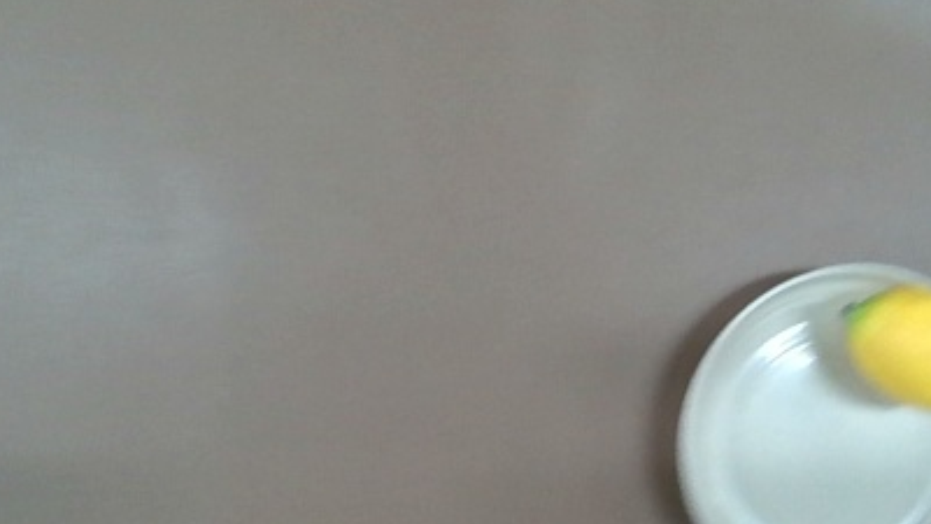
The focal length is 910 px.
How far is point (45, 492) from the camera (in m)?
0.490
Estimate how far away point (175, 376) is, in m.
0.493
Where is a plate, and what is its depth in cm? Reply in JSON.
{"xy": [836, 497], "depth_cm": 52.3}
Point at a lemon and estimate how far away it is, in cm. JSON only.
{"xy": [920, 341], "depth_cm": 47.1}
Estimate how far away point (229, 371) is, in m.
0.496
